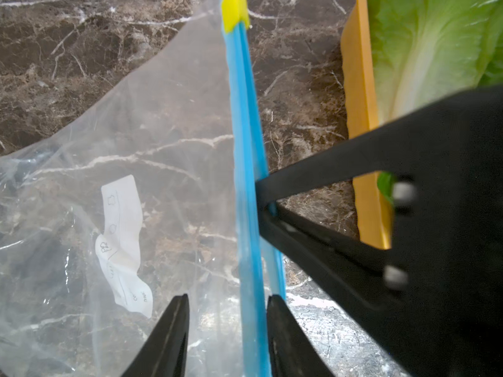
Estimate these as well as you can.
1. how far forward along the gripper's pointing direction is the zipper bag at pixel [57, 195] relative to the finger tips
Round it. Use a full sentence.
The forward offset of the zipper bag at pixel [57, 195] from the gripper's fingertips along the tool axis is 17 centimeters.
2. Before grasping the zipper bag at pixel [57, 195], does the gripper need to go left?
yes
